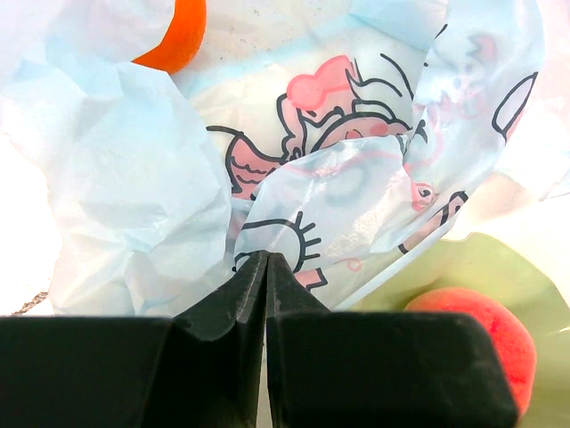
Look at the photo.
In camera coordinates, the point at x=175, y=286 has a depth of 16 centimetres.
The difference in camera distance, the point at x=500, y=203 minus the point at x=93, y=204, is 16 centimetres.
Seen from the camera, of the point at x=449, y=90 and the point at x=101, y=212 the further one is the point at x=449, y=90.
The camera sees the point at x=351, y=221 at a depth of 17 centimetres.
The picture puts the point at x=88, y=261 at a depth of 16 centimetres.
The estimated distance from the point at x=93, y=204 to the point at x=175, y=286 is 5 centimetres.
